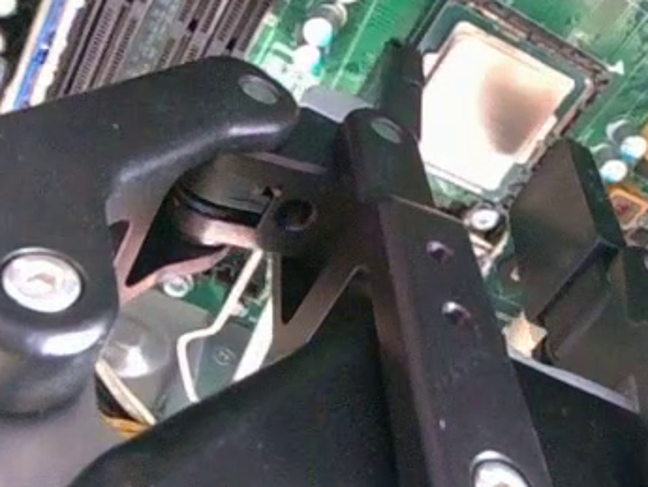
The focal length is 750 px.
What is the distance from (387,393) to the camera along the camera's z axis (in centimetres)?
7.6

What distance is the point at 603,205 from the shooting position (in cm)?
13.6

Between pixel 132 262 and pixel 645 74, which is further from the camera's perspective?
pixel 645 74

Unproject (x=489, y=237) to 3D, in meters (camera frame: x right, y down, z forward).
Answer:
(0.041, -0.001, 0.184)

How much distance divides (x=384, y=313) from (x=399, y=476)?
0.062 ft

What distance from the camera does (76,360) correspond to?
68mm

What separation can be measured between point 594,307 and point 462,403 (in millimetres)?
58

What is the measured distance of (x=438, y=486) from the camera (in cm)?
6.4

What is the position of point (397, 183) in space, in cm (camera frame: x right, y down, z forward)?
(1.0, -0.8, 10.1)

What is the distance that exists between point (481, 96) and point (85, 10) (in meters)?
0.080

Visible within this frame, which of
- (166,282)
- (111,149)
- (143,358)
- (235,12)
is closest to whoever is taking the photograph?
(111,149)

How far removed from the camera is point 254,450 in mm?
67

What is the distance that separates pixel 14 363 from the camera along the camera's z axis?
0.215 feet

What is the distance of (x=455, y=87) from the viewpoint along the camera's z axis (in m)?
0.152

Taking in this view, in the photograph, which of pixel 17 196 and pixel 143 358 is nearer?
pixel 17 196

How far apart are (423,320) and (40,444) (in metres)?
0.037

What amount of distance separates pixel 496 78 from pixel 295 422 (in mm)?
103

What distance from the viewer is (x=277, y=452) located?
2.66 inches

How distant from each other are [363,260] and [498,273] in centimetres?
11.0

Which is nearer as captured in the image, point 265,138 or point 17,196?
point 17,196

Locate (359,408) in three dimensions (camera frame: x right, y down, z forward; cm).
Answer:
(0.4, 1.6, 7.5)

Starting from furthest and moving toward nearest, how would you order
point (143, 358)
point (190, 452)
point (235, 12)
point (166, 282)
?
point (143, 358)
point (166, 282)
point (235, 12)
point (190, 452)

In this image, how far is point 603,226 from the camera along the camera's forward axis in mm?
129
